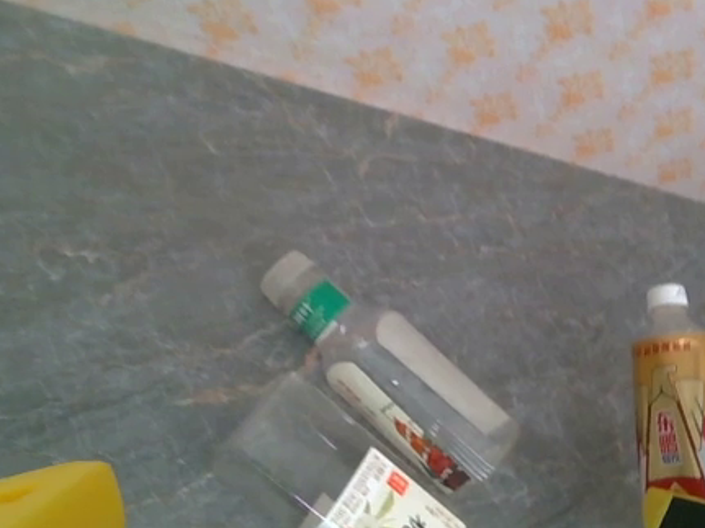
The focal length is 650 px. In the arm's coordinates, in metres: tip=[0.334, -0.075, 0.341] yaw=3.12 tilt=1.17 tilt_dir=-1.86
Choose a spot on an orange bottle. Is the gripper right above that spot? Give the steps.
Orange bottle: at (691, 453)
Spot straight below the gripper: below the picture
Gap right in the picture ~ 0.317 m
Gap up in the picture ~ 0.124 m
Picture right, in the arm's axes = (cos(yaw), sin(yaw)) = (cos(3.12), sin(3.12)) = (-1.000, 0.022)
Picture up, in the arm's axes = (-sin(yaw), cos(yaw)) = (-0.022, -1.000)
Move = gap right * picture right + gap up * picture up = 0.317 * (-1.000, 0.022) + 0.124 * (-0.022, -1.000) = (-0.320, -0.117) m
Target = tip + move = (0.334, -0.075) + (-0.320, -0.117) = (0.014, -0.192) m
Length of the move = sqrt((-0.320)**2 + (-0.117)**2) = 0.341 m
Lined up (within 0.02 m)? 0.341 >= 0.02, so no
